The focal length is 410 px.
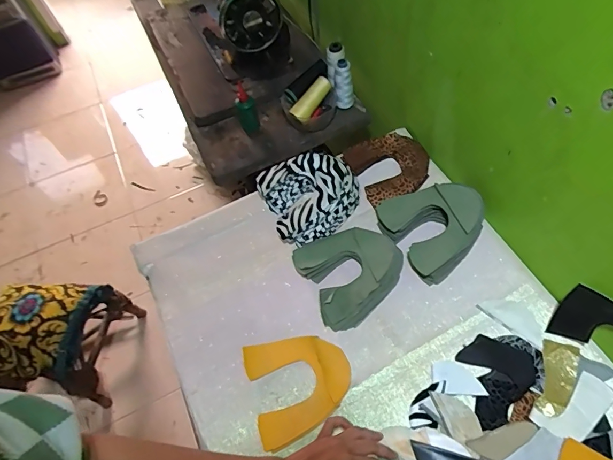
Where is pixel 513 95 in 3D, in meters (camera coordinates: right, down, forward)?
(0.293, -0.190, 0.557)

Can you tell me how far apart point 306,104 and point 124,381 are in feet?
3.67

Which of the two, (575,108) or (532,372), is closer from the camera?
(575,108)

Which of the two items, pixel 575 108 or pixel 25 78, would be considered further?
pixel 25 78

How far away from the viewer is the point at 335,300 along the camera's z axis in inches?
26.31

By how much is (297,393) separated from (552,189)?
0.48m

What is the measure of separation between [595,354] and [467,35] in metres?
0.52

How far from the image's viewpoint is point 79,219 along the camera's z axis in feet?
5.81

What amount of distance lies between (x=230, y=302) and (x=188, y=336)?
0.09 metres

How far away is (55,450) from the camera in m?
0.33

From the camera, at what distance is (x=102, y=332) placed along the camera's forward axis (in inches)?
55.08

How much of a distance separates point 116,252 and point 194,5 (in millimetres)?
966

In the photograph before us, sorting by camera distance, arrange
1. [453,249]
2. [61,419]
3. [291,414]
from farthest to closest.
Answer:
[453,249] > [291,414] > [61,419]

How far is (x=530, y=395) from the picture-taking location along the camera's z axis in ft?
1.91

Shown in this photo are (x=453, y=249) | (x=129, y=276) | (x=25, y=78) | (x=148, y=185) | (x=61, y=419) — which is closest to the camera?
(x=61, y=419)

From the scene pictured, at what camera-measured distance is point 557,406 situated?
0.56 m

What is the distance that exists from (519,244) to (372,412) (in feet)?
1.24

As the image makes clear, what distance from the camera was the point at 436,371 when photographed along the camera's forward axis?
2.016ft

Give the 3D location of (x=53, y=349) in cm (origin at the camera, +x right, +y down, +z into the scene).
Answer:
(-66.0, 31.3, 112.4)

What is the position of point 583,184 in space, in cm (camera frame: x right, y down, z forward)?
(36.2, -5.9, 50.9)

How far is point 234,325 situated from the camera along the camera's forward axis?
27.77 inches

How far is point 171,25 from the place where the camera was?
1.18 m

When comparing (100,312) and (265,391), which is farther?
(100,312)
